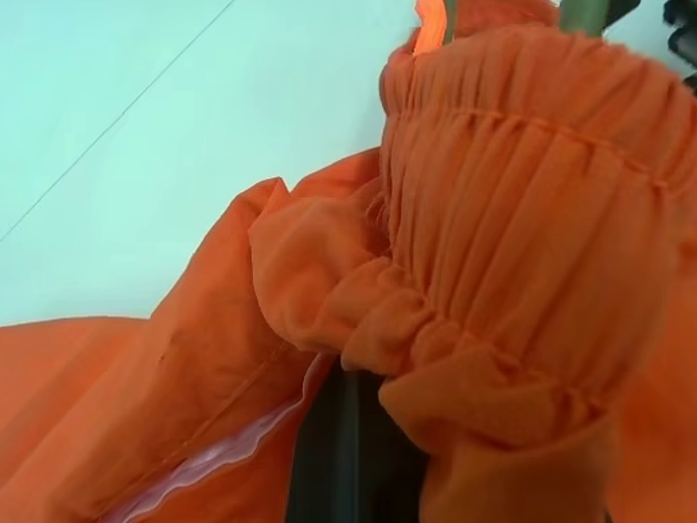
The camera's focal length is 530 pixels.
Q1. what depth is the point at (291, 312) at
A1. 0.073 m

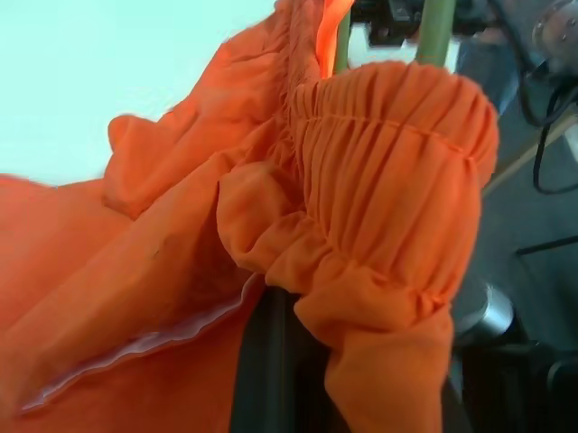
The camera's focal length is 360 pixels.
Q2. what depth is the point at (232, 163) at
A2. 0.106 m

